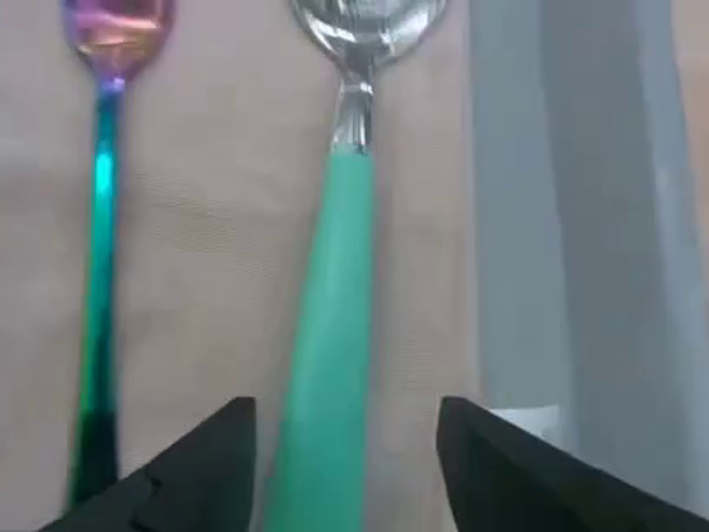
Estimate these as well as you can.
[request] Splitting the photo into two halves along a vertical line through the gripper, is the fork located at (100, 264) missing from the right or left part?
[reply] right
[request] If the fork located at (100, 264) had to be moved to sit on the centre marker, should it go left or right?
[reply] right
